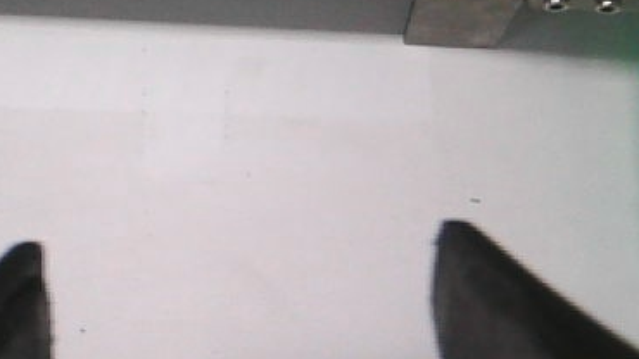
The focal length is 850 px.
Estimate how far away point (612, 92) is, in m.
0.311
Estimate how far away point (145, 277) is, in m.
0.300
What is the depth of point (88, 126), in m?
0.318
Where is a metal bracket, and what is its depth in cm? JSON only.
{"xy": [467, 6], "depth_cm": 28.2}
